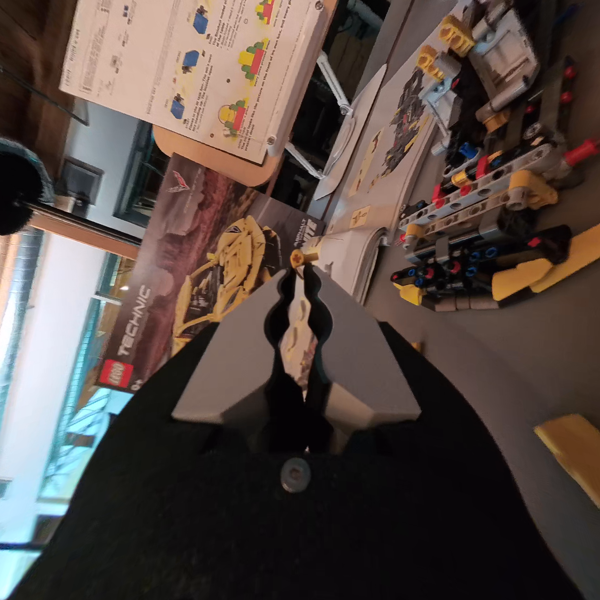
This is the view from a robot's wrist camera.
### Is the point at (291, 451) nearer the camera than the point at (251, 251) is? Reply YES or NO.
YES

### Measure how far the point at (41, 238) and the point at (62, 457) are from each other. No need to be exact.
Roughly 387 cm

### From where this photo was taken, how far away is the point at (41, 238)? No need to be exact.
Roughly 254 cm

### The point at (394, 188) — depth? No need to be exact.
Roughly 25 cm

### Estimate the distance from the camera to the point at (62, 457). No need to be exact.
Roughly 419 cm

### what is distance of the point at (596, 587) to the camera
No need to be exact.
Roughly 7 cm

### What is the Euclidean distance between the point at (394, 188) and the point at (596, 587)? No need to be exact.
Roughly 26 cm

